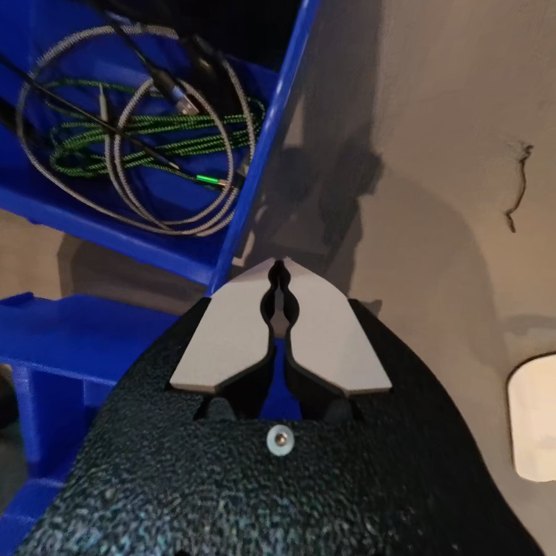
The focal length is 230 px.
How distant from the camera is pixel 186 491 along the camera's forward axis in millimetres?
43

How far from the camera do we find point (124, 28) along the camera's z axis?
15.8 centimetres

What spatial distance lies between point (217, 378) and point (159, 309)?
0.624ft

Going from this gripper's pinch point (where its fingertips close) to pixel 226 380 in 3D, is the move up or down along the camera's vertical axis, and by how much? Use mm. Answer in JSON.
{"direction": "down", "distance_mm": 38}

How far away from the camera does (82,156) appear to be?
0.608ft

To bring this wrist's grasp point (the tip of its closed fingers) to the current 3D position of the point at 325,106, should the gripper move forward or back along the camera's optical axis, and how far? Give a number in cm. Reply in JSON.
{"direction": "forward", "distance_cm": 2.6}

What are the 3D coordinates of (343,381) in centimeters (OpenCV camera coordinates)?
(1.8, 2.9, 6.5)

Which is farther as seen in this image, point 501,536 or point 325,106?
point 325,106

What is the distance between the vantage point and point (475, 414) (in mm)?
244

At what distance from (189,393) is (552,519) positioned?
0.498m

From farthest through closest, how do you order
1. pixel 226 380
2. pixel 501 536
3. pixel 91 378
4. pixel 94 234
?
pixel 94 234, pixel 91 378, pixel 226 380, pixel 501 536

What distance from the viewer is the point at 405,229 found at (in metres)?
0.192

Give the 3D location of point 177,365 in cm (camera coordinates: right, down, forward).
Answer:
(-3.0, 2.6, 6.9)

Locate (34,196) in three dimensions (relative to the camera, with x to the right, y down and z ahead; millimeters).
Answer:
(-158, -53, 151)

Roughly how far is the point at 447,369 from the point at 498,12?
27.2cm

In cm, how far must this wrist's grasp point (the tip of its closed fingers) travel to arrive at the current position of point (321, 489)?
11.2

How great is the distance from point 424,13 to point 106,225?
0.247 meters

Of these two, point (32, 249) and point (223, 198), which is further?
point (32, 249)

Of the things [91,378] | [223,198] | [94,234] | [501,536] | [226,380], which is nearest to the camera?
[501,536]

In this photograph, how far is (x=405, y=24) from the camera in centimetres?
15.3

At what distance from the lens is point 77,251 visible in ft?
0.703

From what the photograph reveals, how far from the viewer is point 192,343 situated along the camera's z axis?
0.249 feet

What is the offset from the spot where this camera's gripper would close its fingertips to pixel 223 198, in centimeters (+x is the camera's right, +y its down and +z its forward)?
(-4.4, -5.4, 4.1)

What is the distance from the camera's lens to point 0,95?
16.0 cm

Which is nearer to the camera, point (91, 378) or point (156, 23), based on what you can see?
point (91, 378)

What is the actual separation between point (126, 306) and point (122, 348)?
0.080 metres

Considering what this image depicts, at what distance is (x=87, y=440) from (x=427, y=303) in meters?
0.237
